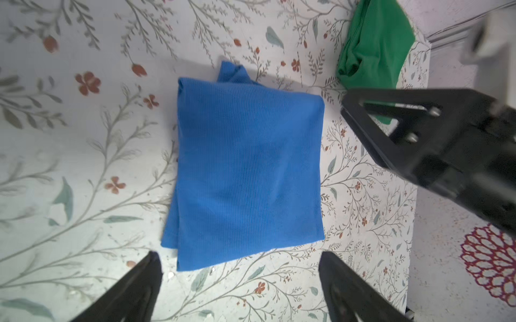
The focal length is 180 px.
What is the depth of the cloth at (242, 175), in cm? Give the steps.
True size ≈ 18.7 cm
Opposite edges: (242, 67), (242, 256)
Apparent size = 256 - 67 = 189 px
Distance = focal length * true size / apparent size = 180 * 18.7 / 189 = 17.8 cm
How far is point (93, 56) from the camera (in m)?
0.145
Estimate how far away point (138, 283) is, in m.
0.074
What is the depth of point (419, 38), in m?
0.447
